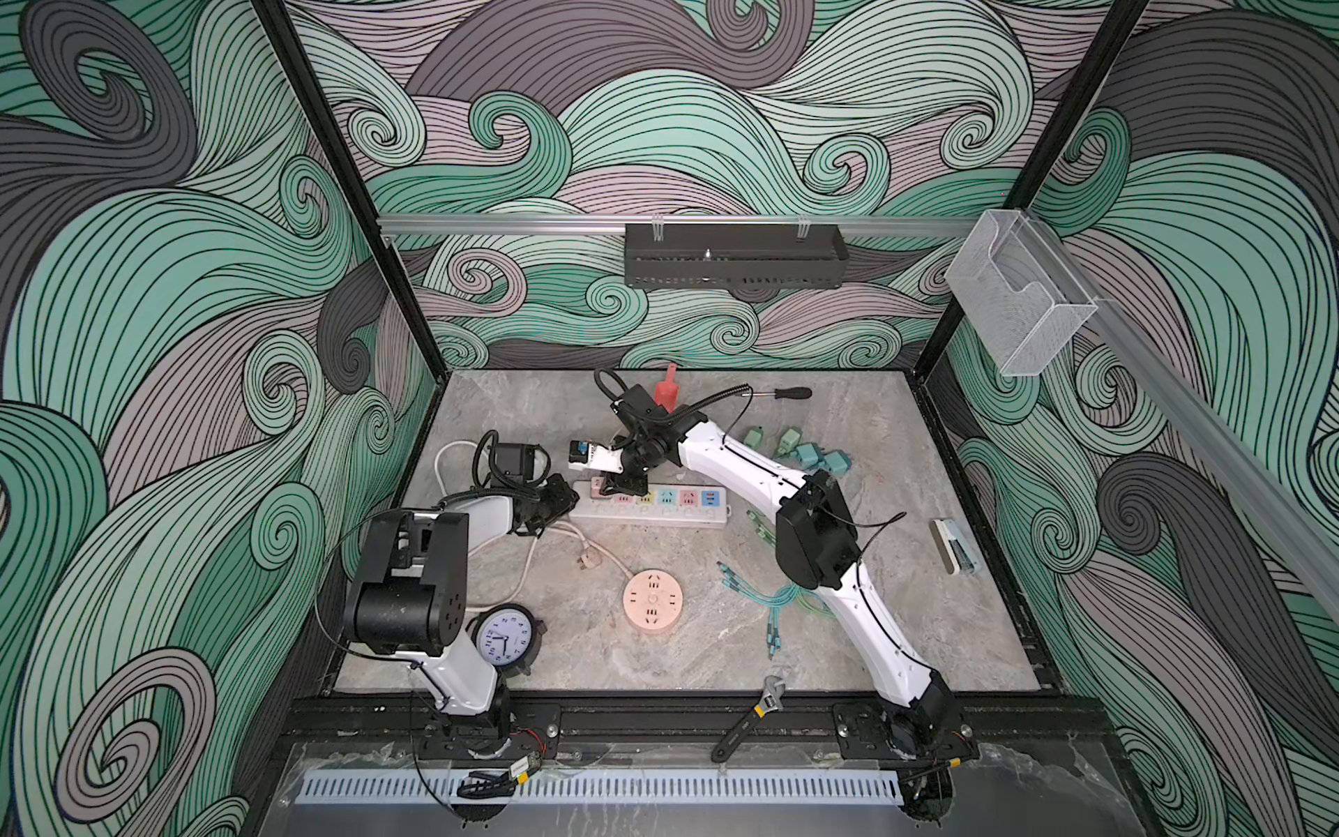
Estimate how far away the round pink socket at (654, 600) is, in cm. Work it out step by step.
Actual span ≈ 10.4 cm
Opposite edges: (631, 622), (676, 577)
Span in the image = √((676 − 631)² + (622 − 577)²) = 64 px
Focal length ≈ 510 px
Depth = focal length × actual span ÷ span in the image = 510 × 10.4 ÷ 64 = 82.9 cm
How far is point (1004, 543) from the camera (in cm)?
99.4
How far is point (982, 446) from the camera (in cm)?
106.2
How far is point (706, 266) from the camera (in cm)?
90.0
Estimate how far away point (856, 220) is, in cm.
98.3
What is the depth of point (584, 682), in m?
0.798
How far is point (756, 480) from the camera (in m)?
0.636
